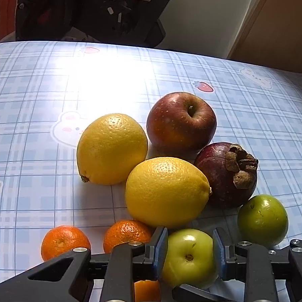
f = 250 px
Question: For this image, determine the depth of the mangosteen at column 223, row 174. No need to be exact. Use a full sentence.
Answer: The mangosteen at column 223, row 174 lies at roughly 8 in from the camera.

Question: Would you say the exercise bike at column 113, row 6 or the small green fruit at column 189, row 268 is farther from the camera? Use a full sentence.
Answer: Of the two, the exercise bike at column 113, row 6 and the small green fruit at column 189, row 268, the farther is the exercise bike.

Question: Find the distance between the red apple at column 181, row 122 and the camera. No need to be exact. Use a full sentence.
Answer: The red apple at column 181, row 122 lies at roughly 8 in from the camera.

